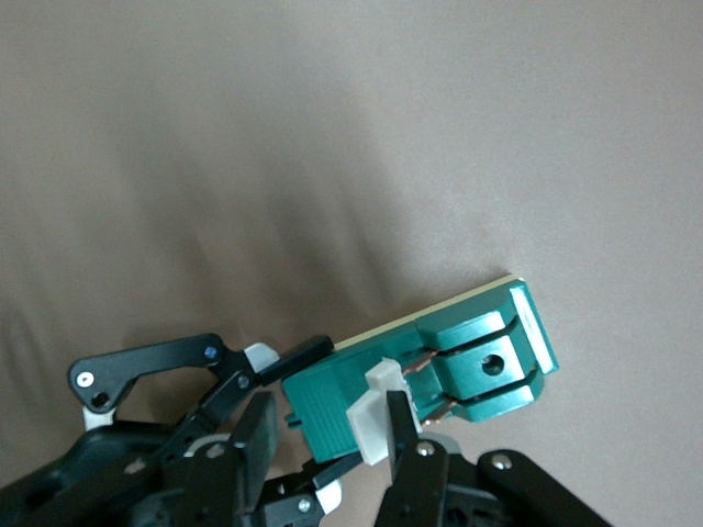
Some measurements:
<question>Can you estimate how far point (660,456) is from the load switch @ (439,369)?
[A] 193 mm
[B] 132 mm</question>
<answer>B</answer>
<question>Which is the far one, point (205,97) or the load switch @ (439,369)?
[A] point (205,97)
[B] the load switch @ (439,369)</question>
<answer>A</answer>
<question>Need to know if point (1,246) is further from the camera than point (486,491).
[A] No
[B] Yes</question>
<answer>B</answer>
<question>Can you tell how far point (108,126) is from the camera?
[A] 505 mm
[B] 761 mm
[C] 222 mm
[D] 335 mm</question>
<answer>C</answer>
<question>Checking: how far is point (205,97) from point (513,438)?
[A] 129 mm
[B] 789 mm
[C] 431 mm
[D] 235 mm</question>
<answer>D</answer>
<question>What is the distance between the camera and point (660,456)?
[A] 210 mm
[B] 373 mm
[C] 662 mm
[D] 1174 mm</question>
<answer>A</answer>
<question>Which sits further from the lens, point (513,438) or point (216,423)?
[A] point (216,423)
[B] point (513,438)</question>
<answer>B</answer>
